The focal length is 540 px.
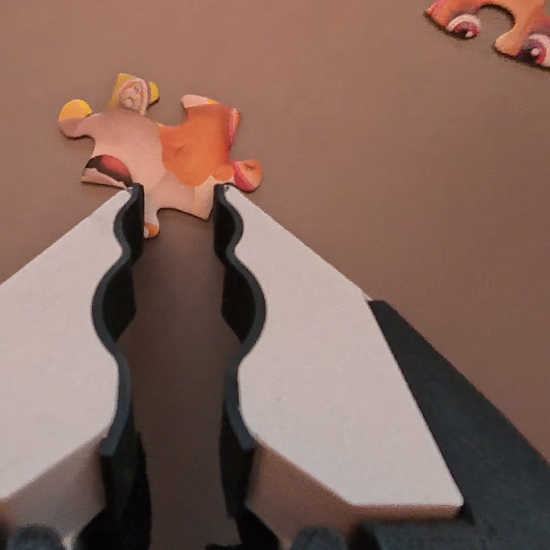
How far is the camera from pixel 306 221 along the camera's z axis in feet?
0.512

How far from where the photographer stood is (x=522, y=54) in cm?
16.0

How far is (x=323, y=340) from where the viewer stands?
0.294 feet

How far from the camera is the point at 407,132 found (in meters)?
0.158

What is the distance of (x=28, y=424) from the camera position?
69 mm

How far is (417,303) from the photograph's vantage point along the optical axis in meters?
0.161

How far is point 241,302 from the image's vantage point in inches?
4.06

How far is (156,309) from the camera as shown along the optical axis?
0.499ft

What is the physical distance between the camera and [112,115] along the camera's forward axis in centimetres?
14.7
